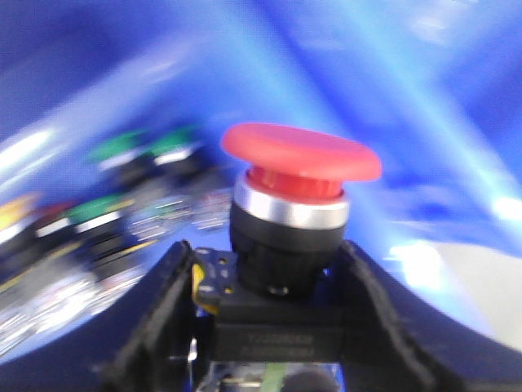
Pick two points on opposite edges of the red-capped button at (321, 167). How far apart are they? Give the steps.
Real size ≈ 3.8 cm
Endpoints: (224, 148), (376, 178)
Apparent size = √((376 − 224)² + (178 − 148)²) = 155 px
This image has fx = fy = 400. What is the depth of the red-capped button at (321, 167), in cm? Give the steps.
Depth = focal length × real size / apparent size = 400 × 3.8 / 155 = 9.8 cm
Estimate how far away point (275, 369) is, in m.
0.10
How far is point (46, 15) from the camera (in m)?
0.27
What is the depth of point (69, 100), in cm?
29.7
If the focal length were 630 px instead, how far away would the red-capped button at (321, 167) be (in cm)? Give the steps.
Depth = focal length × real size / apparent size = 630 × 3.8 / 155 = 15.4 cm
